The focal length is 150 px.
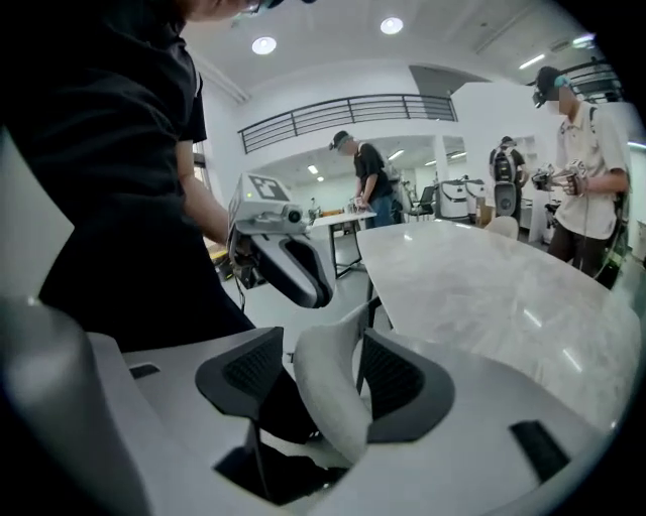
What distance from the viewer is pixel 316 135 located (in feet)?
10.519

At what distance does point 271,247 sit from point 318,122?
15.218 feet

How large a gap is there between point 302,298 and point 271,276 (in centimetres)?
4.3

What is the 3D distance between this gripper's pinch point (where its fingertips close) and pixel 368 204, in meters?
1.830

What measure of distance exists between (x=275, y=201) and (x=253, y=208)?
30mm

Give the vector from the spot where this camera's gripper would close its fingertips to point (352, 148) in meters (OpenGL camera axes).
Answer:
(0.349, 1.292, -1.424)

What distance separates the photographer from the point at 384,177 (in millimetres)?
1558

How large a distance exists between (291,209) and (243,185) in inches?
2.61

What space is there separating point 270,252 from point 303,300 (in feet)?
0.198

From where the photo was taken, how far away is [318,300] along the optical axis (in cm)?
12.7

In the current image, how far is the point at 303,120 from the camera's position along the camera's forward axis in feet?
10.565

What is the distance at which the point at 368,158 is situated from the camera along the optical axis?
147.7 centimetres

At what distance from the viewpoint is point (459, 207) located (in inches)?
106.47

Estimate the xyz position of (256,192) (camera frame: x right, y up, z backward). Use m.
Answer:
(-0.081, 0.078, -0.171)

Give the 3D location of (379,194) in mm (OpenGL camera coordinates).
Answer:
(642, 714, -1625)

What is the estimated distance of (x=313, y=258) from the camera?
18.3cm

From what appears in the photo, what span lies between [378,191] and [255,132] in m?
4.122

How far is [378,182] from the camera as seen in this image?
1588mm

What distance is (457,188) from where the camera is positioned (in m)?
2.612

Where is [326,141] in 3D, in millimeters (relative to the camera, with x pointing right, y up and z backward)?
(87, 2826, -3248)
